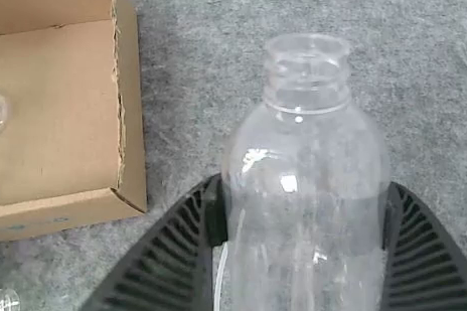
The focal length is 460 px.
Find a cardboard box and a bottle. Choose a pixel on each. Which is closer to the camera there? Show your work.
Cardboard box: at (64, 164), depth ≈ 29.0 cm
Bottle: at (306, 165), depth ≈ 12.5 cm
Comparison: 12.5 < 29.0
Closer: bottle
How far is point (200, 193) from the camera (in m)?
0.126
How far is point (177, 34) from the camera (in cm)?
32.4
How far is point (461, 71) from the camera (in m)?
0.301
